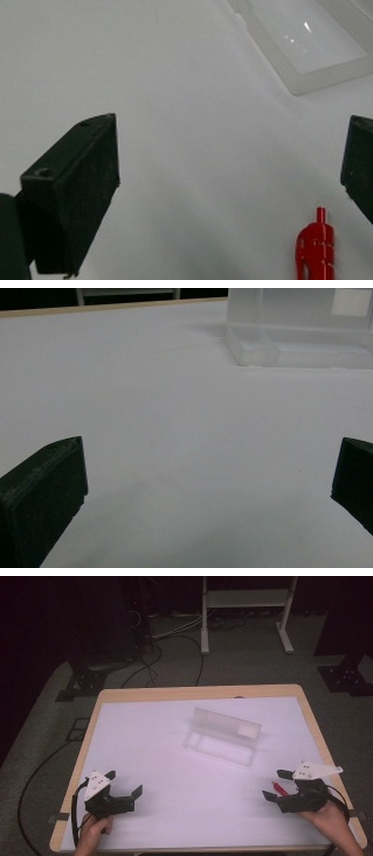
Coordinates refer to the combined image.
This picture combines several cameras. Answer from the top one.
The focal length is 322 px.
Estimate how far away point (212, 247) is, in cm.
15.2
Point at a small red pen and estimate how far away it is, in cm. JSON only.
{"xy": [314, 249], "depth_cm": 14.0}
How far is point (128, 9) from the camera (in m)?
0.269
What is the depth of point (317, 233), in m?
0.144
